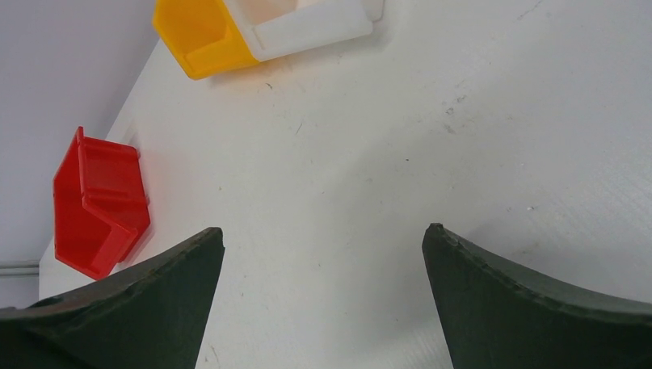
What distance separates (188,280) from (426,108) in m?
0.181

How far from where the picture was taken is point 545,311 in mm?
67

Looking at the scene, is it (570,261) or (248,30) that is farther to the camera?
(248,30)

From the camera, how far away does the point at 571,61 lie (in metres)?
0.180

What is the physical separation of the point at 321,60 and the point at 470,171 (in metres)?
0.164

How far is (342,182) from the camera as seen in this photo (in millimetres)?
266

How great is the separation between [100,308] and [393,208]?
0.189 meters

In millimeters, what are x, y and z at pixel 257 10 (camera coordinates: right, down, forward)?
(-57, -145, 292)

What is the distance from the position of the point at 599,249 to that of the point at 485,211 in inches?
2.11

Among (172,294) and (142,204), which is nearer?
(172,294)

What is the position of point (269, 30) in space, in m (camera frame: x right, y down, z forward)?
(-0.046, -0.124, 0.281)

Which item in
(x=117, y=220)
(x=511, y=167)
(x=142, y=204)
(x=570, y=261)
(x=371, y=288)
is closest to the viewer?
(x=570, y=261)

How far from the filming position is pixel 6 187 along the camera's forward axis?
0.657 metres

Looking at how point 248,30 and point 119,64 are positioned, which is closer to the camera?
point 248,30

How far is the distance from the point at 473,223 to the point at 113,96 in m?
0.638

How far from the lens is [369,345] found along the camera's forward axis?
0.229m

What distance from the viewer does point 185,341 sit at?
10.8 centimetres

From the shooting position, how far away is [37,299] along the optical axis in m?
0.822

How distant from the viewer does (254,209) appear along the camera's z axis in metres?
0.328

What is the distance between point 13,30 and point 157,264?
1.928ft

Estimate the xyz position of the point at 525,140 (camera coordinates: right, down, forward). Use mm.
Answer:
(108, -24, 188)

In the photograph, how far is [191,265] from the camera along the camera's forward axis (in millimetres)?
113

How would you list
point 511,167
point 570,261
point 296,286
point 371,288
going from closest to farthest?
point 570,261 < point 511,167 < point 371,288 < point 296,286
